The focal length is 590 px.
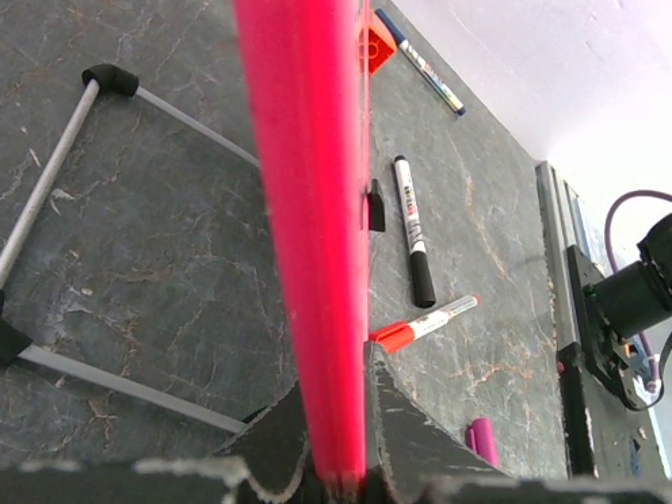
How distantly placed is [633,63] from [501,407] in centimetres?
55.7

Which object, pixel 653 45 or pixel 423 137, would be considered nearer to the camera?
pixel 423 137

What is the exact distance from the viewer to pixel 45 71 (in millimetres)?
257

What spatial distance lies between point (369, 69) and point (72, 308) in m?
0.38

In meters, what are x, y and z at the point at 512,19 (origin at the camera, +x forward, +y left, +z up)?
(0.723, -0.217, 0.284)

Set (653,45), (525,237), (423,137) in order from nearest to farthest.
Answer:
(423,137) < (525,237) < (653,45)

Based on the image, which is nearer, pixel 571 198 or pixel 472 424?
pixel 472 424

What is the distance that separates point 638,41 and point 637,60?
0.90 inches

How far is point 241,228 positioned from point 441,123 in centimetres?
35.4

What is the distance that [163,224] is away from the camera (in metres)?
0.26

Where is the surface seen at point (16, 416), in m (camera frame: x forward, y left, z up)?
(0.172, 0.093, -0.048)

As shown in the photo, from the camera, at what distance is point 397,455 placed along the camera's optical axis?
78mm

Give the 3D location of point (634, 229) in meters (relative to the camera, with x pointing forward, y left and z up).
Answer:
(0.855, -0.443, 0.033)

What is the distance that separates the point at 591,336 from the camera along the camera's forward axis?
0.51 meters

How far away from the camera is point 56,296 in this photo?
202 mm

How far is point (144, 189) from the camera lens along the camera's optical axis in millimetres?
259

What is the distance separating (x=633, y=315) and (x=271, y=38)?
57.4cm

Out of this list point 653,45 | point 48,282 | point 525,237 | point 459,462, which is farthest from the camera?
point 653,45

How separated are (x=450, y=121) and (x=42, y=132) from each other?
455mm

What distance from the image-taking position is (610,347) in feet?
1.73

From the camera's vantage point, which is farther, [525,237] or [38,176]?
[525,237]

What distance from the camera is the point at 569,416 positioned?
44.6cm

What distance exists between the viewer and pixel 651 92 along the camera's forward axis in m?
0.74
